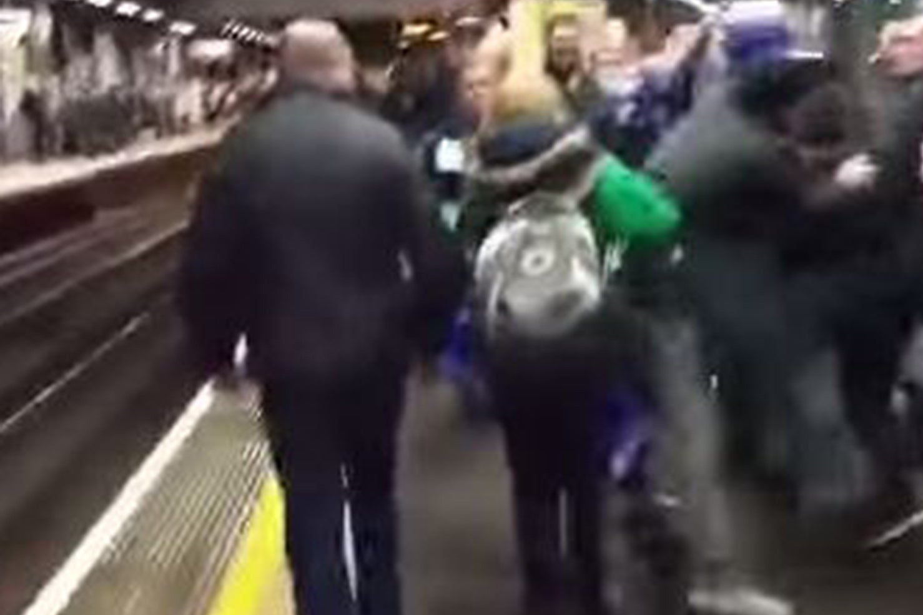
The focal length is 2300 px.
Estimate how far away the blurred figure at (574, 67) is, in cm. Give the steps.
Opposite edges: (572, 14), (577, 116)
Real span ~ 33.9 cm
Span in the image = sqrt((577 - 572)**2 + (116 - 14)**2) = 102 px
Depth = focal length * real span / span in the image = 2300 * 33.9 / 102 = 764.4 cm
